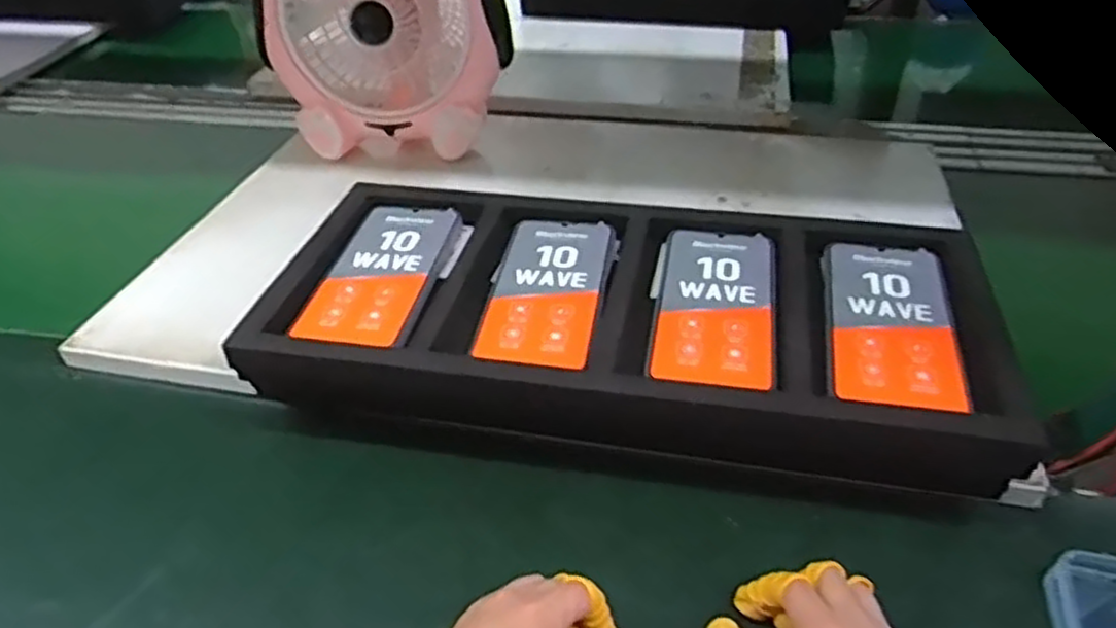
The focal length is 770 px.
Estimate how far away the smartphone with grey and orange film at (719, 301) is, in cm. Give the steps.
Endpoints: (713, 233), (714, 386)
Real size ≈ 10.5 cm
Size in the image = √((714 - 713)² + (386 - 233)²) = 153 px
Distance from the camera = focal length × real size / size in the image = 770 × 10.5 / 153 = 52.8 cm
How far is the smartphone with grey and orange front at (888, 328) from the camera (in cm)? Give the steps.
Endpoints: (896, 249), (896, 406)
Real size ≈ 10.3 cm
Size in the image = 406 - 249 = 157 px
Distance from the camera = focal length × real size / size in the image = 770 × 10.3 / 157 = 50.5 cm
